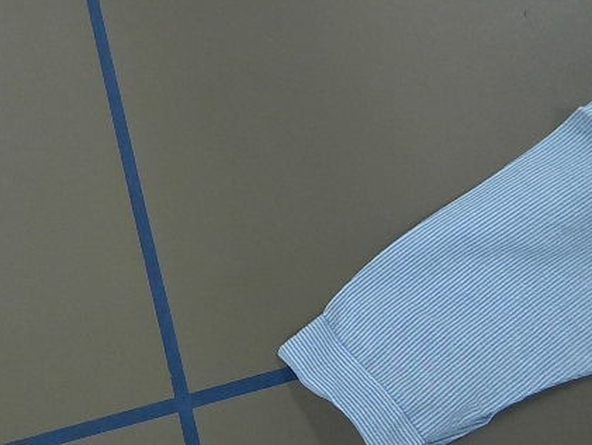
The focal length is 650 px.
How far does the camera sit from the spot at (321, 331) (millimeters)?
~454mm
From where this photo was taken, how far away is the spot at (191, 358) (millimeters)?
~456mm
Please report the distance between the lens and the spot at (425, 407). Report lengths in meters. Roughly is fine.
~0.43m
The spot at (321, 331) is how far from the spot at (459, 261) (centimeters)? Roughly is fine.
~11cm
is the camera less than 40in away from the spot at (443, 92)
yes
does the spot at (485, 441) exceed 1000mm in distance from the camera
no
